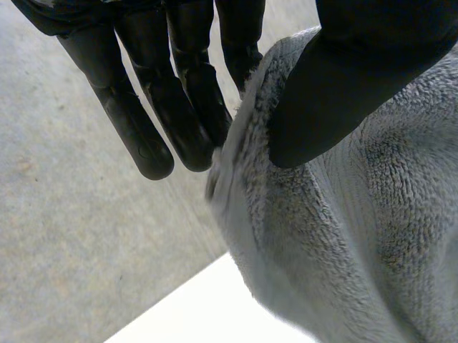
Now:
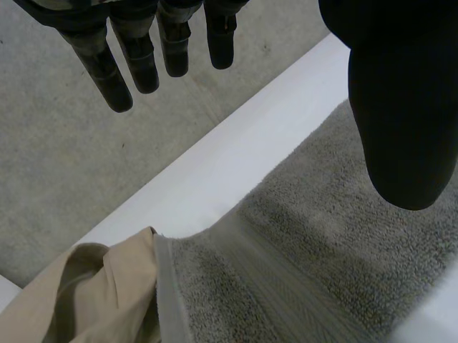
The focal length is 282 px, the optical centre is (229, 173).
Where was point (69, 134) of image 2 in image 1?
[71, 264]
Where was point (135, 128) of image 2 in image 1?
[136, 262]
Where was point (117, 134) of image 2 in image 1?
[118, 266]
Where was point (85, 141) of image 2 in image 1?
[85, 272]
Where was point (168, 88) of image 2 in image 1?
[173, 225]
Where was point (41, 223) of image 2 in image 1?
out of view
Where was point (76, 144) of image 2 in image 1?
[75, 275]
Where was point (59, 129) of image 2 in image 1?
[64, 259]
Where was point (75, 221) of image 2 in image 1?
out of view
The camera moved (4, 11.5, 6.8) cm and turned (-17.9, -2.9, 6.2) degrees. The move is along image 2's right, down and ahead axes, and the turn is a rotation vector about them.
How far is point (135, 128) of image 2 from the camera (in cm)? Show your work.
In image 1: (136, 262)
Lens distortion: small
With the camera's turn undone = (136, 262) rotated by (17.9, 2.9, -6.2) degrees = (161, 179)
Shift in y = 179 - 128 = 51 px
Pixels from centre = 179 - 173 = 6 px
Depth = (focal length * move down - pixels from centre * move ahead) / shift = (282 * 11.5 - 6 * 6.8) / 51 = (3243 - 40.8) / 51 = 3202.2 / 51 = 62.8 cm
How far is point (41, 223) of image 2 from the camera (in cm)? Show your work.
In image 1: out of view, so can't triangulate
Estimated depth ≈ 59.2 cm
